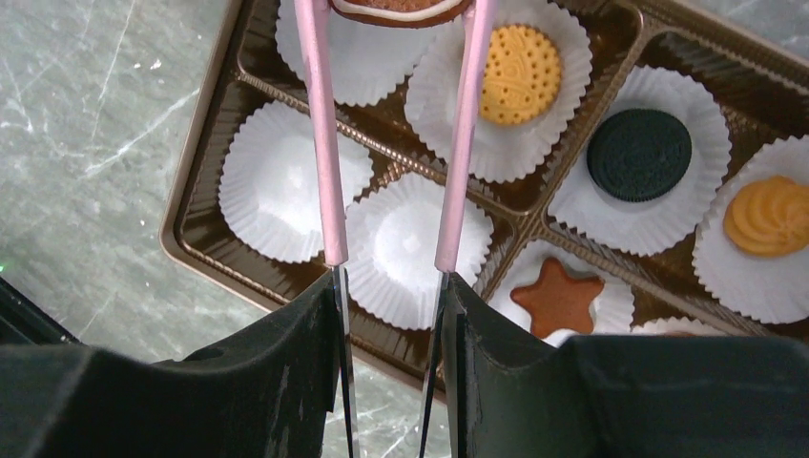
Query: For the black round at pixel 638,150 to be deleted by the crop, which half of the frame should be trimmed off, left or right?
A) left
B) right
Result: B
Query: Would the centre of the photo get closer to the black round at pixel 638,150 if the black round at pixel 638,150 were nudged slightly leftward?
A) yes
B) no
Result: A
